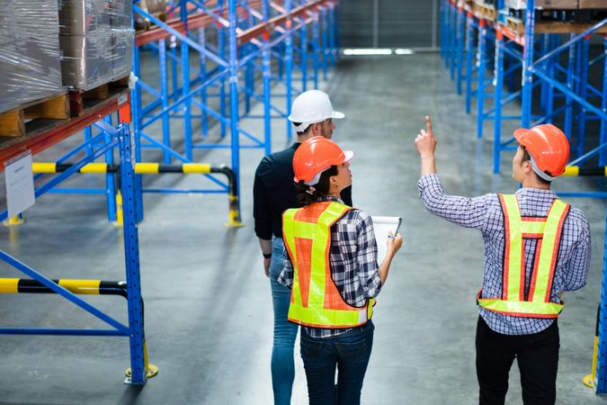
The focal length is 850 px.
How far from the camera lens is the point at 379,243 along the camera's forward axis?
4.29 m

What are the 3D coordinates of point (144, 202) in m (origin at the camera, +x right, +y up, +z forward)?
(-2.11, -0.01, 11.22)

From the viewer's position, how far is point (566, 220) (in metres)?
3.94

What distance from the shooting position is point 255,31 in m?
12.0

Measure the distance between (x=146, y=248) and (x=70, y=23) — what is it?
198 inches

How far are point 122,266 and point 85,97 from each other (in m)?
3.85

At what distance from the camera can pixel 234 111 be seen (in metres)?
9.78

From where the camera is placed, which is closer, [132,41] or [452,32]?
[132,41]

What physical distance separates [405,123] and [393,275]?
29.4 ft

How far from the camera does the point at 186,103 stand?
12.1 meters

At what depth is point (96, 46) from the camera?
4.57 metres

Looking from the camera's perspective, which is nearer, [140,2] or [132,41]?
[132,41]

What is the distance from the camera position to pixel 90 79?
4.51 meters

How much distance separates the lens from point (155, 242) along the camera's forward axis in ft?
31.0

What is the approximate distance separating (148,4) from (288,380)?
683 centimetres

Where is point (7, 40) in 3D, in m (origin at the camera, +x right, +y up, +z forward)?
(-1.25, 0.68, 3.57)

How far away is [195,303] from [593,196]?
16.8 ft

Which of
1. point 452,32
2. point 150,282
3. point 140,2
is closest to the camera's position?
point 150,282

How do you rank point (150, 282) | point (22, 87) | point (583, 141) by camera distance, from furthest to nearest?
1. point (583, 141)
2. point (150, 282)
3. point (22, 87)

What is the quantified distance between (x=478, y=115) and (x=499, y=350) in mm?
11437

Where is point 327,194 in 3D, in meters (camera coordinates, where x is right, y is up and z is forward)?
(0.12, 0.04, 4.07)

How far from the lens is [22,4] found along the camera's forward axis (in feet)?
12.2

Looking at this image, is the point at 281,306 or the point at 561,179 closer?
the point at 281,306
